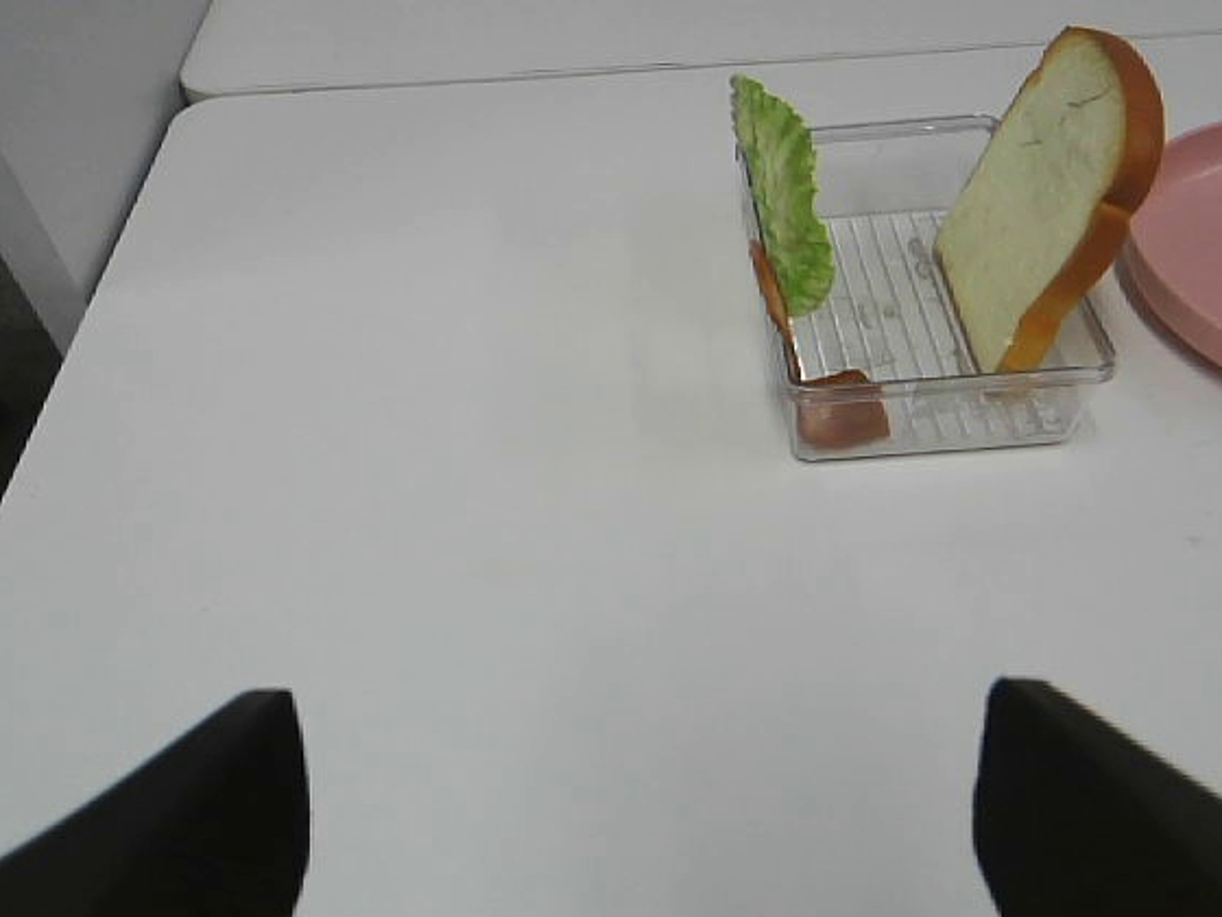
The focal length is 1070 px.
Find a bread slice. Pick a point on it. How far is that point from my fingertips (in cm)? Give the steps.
Where the fingertips would meet: pixel (637, 760), depth: about 12.1 cm
Bread slice: pixel (1031, 230), depth: about 46.3 cm
Forward = object depth - fingertip depth = 46.3 - 12.1 = 34.2 cm
Right of the fingertips: about 16.8 cm
Down from the fingertips: about -13.7 cm
Distance = sqrt(forward^2 + right^2 + down^2) = sqrt(34.2^2 + 16.8^2 + (-13.7)^2) = 40.5 cm
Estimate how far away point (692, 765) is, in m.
0.380
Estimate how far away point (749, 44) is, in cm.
70.5
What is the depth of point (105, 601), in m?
0.437
